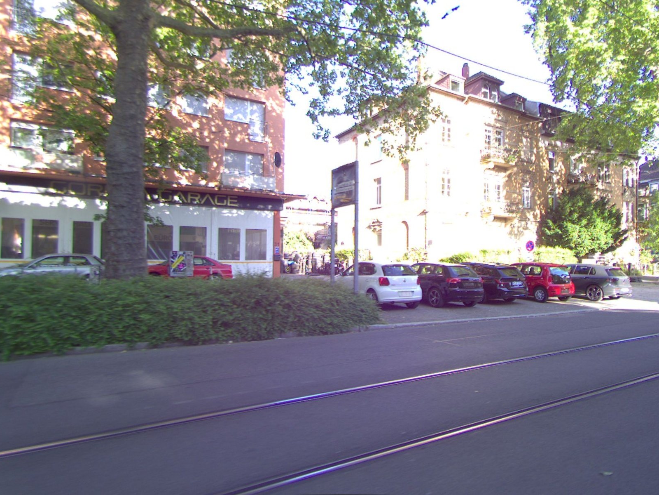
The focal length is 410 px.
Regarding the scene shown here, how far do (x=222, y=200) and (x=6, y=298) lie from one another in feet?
49.7

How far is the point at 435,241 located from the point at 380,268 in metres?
17.9

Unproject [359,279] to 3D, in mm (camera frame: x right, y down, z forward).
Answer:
(941, 969, 12655)

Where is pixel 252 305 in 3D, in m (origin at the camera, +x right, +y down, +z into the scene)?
(-1.58, 1.15, 8.46)

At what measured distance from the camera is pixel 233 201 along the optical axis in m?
22.0

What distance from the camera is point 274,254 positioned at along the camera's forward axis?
2314cm

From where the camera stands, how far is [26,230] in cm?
1807

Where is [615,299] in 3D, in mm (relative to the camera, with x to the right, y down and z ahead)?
(11401, 1973, 15612)

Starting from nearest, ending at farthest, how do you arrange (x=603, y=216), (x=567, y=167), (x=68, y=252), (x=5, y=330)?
(x=5, y=330) < (x=68, y=252) < (x=603, y=216) < (x=567, y=167)

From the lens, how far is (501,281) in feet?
46.8

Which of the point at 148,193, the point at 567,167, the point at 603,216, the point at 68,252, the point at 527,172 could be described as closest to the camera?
the point at 68,252

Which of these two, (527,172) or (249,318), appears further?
(527,172)

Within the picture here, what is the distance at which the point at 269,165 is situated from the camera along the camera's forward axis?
22.9 meters

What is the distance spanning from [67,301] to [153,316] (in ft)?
4.48

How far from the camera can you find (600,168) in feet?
129

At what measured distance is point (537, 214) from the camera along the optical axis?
113 ft

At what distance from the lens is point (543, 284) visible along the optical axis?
15113 mm

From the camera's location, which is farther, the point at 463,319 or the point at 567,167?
the point at 567,167

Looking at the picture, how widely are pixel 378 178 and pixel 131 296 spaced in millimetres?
29220

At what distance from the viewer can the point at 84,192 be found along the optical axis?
19021 mm

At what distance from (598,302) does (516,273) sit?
3.28 metres

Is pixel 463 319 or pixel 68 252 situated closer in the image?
pixel 463 319

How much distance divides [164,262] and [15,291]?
11287 millimetres
